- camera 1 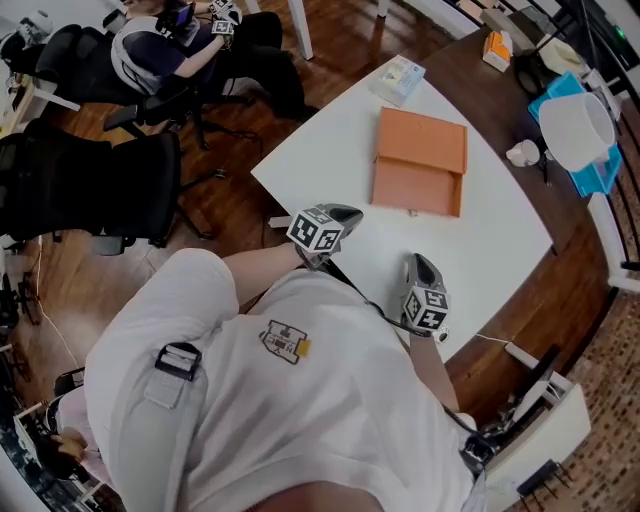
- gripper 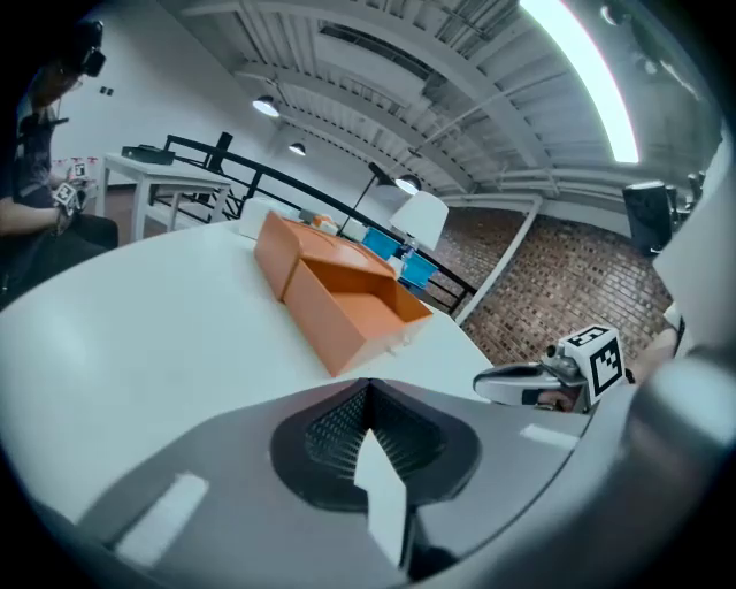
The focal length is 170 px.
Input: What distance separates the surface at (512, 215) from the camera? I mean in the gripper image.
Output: About 2.09 metres.
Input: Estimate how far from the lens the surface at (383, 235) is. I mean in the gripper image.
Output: I'd estimate 0.83 metres.
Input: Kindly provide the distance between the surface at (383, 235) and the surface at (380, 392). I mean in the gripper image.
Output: I get 0.82 metres.
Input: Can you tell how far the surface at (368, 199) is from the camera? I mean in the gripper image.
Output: 4.82 metres from the camera.
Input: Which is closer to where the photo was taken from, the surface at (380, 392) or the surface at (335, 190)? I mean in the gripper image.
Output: Looks like the surface at (380, 392).
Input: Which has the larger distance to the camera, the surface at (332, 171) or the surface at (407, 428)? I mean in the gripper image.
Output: The surface at (332, 171) is farther.
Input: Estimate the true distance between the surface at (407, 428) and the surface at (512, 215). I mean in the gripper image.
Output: Just about 3.24 metres.
